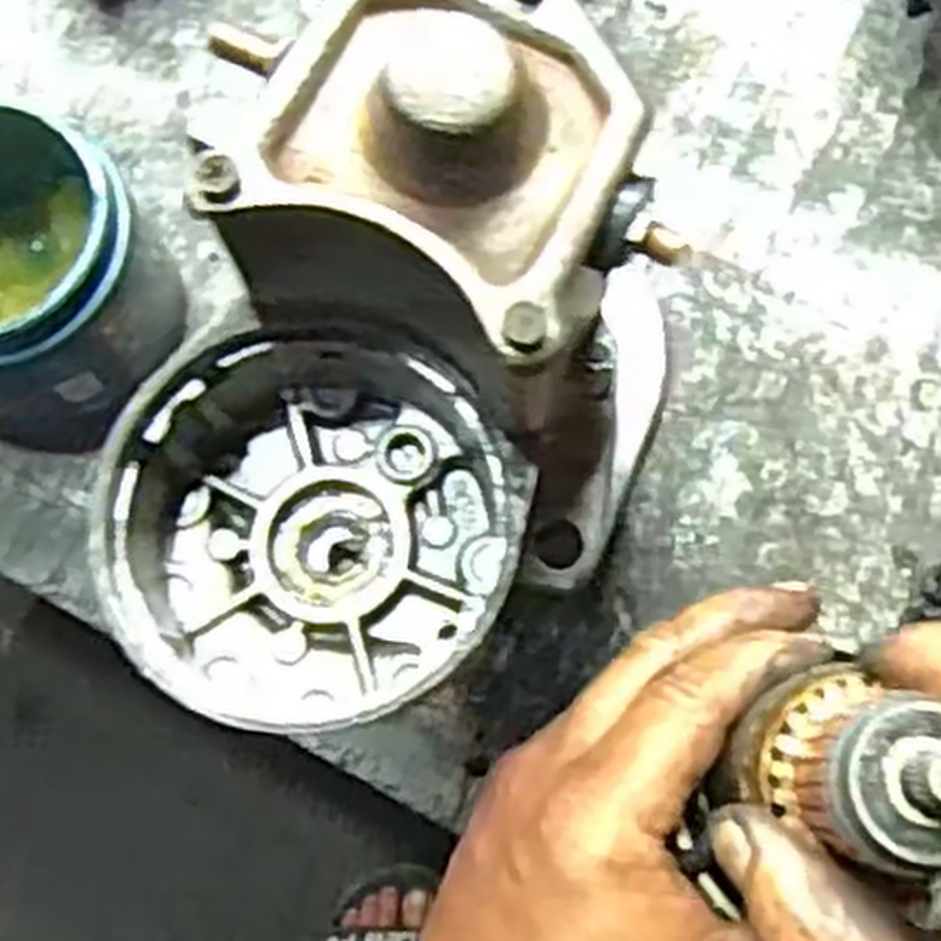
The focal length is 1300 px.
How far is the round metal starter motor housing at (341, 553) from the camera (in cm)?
29.6
